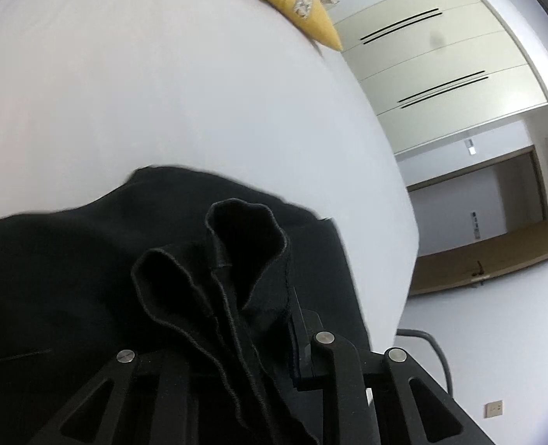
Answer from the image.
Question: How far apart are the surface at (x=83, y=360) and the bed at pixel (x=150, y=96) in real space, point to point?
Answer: 20.8 cm.

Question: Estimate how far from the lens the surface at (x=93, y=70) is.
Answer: 12.8 cm.

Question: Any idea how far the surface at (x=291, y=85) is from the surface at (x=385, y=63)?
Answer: 261.0 cm.

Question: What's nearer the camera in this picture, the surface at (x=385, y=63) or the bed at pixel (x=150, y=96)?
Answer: The bed at pixel (x=150, y=96).

